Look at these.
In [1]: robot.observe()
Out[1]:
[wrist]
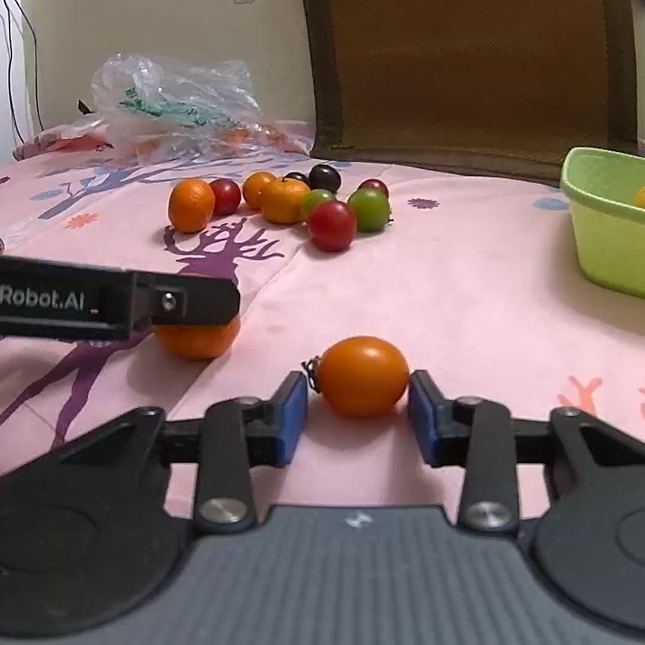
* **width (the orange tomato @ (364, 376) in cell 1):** 2.9 centimeters
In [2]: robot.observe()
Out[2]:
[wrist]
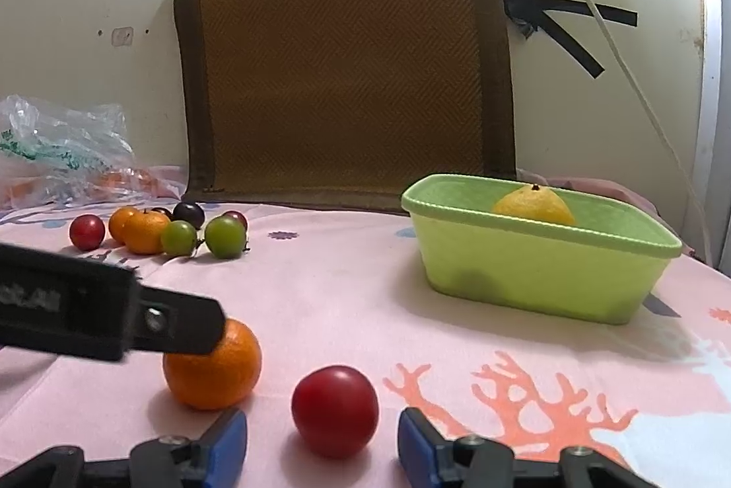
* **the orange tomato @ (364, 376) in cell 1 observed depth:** 13.4 centimeters
